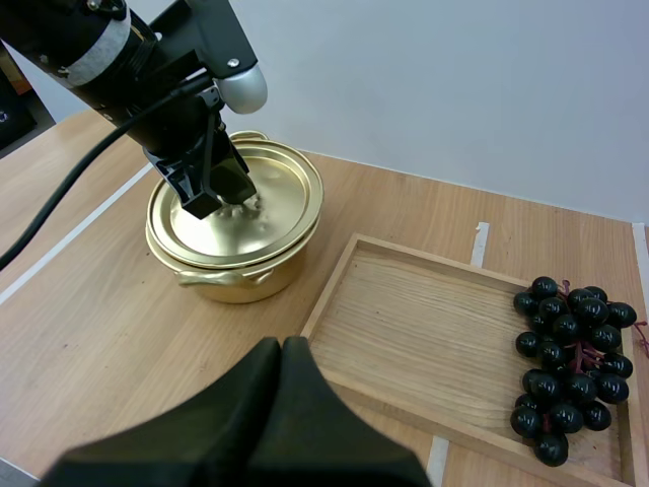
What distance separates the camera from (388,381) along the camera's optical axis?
0.322m

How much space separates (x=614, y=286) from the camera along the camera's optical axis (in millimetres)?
387

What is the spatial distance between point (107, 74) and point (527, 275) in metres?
0.396

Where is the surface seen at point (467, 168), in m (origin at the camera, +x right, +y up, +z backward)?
(0.172, 0.096, -0.479)

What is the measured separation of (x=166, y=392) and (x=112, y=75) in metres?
0.245

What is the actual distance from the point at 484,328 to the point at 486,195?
19.8cm

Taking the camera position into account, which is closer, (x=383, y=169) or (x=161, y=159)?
(x=161, y=159)

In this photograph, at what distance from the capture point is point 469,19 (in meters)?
0.364

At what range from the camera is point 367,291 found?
382 millimetres

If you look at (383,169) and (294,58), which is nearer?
(294,58)

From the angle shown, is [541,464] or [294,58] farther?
[294,58]

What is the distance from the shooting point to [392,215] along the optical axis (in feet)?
1.527

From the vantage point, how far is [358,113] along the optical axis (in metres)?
0.481

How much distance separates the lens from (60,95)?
0.676 meters

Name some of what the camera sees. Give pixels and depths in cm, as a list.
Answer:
- shallow wooden tray (406, 315): 36.4 cm

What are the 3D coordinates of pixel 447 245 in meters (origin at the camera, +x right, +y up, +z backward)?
(0.133, 0.003, -0.432)

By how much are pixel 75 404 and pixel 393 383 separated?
26.5 cm

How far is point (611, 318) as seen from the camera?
12.12 inches
